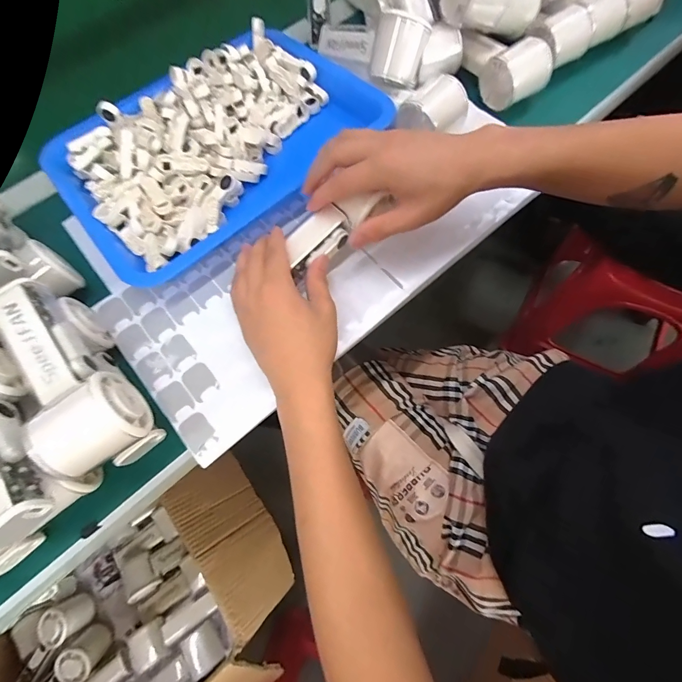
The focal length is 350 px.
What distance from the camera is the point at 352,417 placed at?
17.79 inches

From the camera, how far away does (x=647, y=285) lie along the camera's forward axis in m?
0.68

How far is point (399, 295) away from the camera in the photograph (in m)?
0.34

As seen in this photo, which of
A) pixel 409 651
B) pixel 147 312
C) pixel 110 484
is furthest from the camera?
pixel 147 312

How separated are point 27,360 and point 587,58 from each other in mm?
713

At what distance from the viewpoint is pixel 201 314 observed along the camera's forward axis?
1.103ft

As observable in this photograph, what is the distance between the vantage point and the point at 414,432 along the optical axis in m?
0.43

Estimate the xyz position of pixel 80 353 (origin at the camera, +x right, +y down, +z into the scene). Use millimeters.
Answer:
(-198, 9, 267)

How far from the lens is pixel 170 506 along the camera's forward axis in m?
0.58

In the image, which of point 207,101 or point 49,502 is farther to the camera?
point 207,101

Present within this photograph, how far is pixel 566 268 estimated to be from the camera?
45.86 inches

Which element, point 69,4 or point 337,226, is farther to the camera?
point 69,4

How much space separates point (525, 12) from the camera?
16.40 inches

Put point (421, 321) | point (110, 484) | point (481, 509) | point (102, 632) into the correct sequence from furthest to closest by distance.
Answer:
point (421, 321) → point (102, 632) → point (481, 509) → point (110, 484)

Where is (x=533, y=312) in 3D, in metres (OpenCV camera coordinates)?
(0.523, -0.076, 0.956)

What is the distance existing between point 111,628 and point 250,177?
79.0 cm

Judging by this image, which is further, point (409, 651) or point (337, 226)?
point (337, 226)

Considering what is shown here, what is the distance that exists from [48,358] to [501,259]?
1.28 m

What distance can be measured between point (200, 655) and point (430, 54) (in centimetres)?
90.5

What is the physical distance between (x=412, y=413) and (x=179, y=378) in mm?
278

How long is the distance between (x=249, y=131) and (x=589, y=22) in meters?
0.43

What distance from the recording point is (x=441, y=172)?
27.8 cm

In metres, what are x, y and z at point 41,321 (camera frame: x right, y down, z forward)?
(-0.223, -0.014, 0.261)
